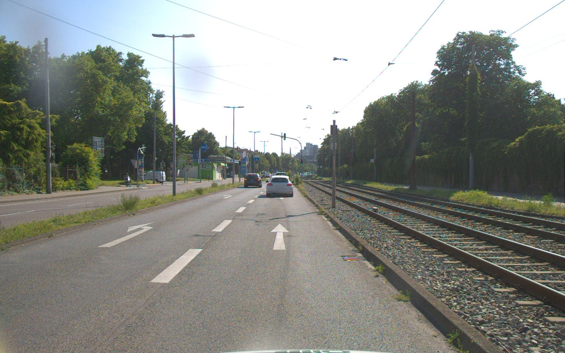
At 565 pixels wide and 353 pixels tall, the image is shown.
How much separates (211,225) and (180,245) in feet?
13.0

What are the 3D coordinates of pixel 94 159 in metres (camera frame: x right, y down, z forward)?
(-17.58, -1.21, 43.41)

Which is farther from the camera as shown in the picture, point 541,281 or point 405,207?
point 405,207

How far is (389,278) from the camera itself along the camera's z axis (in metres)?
7.15

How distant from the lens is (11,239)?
9741 mm

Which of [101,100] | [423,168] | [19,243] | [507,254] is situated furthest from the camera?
[101,100]

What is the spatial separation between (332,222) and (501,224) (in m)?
4.91

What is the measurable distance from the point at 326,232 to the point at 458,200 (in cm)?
1427

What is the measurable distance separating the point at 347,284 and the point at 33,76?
8087cm

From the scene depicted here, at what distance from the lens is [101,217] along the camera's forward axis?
14.7 meters

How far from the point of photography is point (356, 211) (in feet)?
60.9

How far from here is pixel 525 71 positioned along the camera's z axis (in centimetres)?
4447

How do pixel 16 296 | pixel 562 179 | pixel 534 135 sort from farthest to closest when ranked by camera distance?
pixel 534 135, pixel 562 179, pixel 16 296

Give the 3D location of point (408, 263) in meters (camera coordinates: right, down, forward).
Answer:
(2.03, 1.44, 7.98)

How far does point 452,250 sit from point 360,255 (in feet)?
5.71

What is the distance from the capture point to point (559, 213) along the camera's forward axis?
15.7 metres

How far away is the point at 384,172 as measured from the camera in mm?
67192

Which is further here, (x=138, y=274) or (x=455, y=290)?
(x=138, y=274)

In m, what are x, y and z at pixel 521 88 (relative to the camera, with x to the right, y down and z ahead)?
(18.08, -6.31, 36.73)

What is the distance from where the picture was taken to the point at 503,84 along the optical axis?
44125 millimetres

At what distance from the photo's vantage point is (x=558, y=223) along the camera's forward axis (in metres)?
13.5

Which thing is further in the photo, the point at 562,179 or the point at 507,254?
the point at 562,179

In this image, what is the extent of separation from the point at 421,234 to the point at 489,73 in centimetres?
3736
